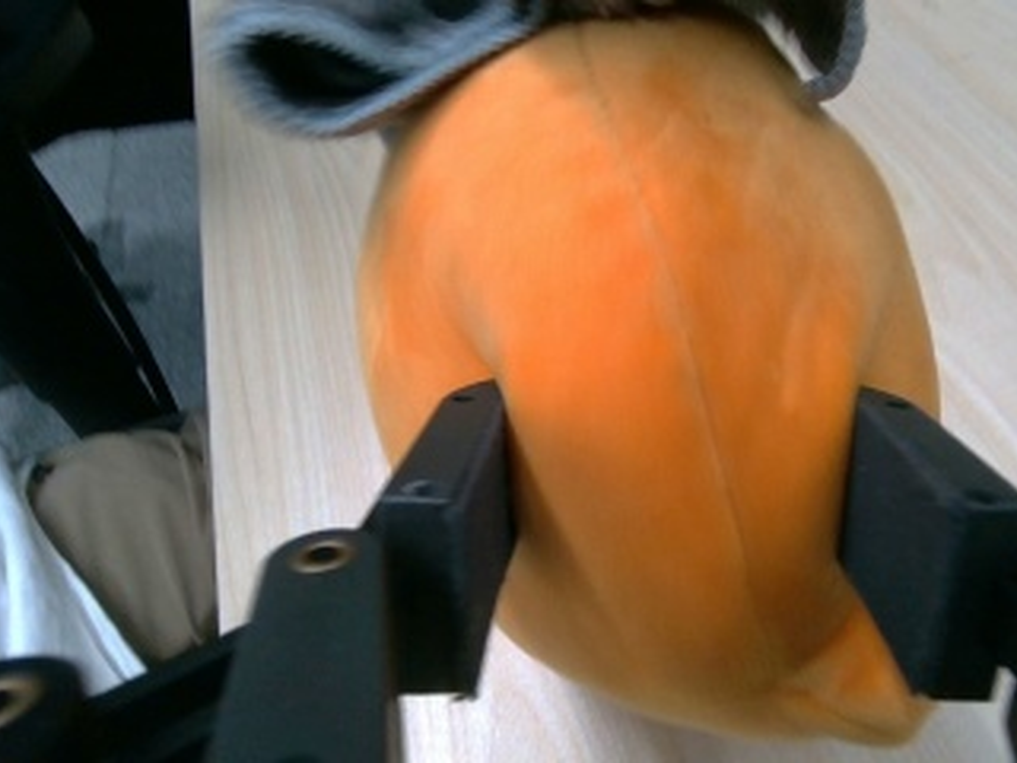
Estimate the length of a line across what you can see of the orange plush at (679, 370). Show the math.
Physical span: about 10.1 cm
Endpoints: (363, 358), (934, 381)
Apparent span = sqrt((934 - 363)^2 + (381 - 358)^2) = 571 px
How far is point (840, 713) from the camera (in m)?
0.09
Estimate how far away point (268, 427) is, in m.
0.22
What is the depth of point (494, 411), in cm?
8.8
